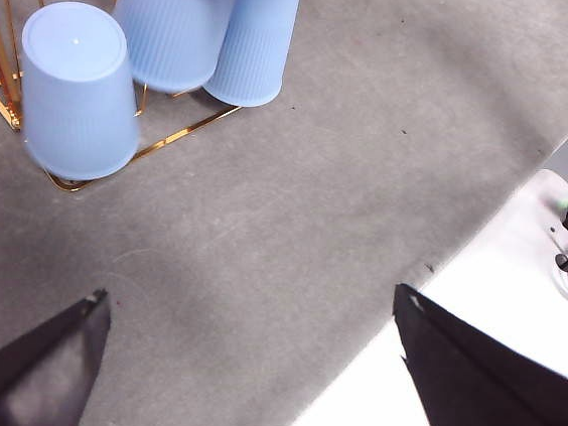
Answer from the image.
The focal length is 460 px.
What horizontal-and-vertical displacement aligns the gripper with the cup near <79, 97>, in millimeters?
102 mm left / 29 mm up.
How much further along its pointing direction must the tool tip go to reach the level of the cup near <79, 97>, in millimeters?
~163 mm.
